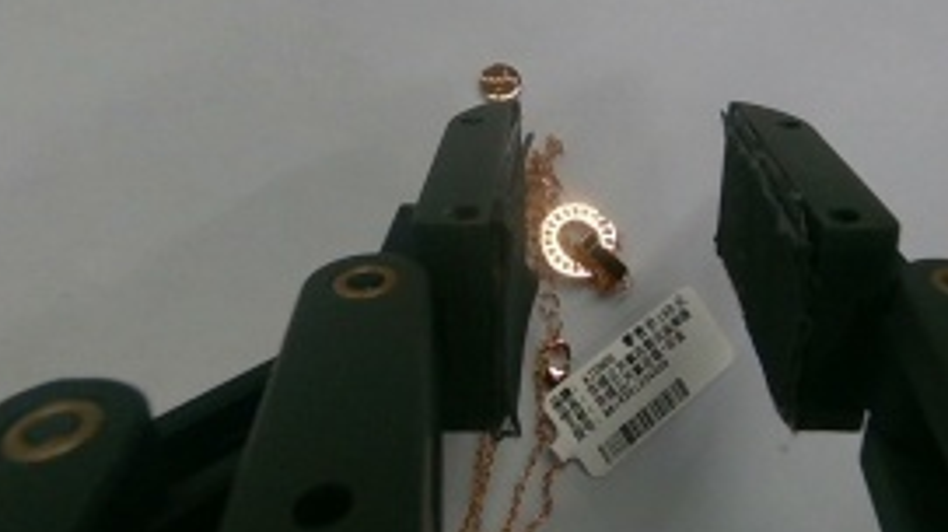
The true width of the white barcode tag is 0.6 inches.
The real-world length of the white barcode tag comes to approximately 1.3 inches.
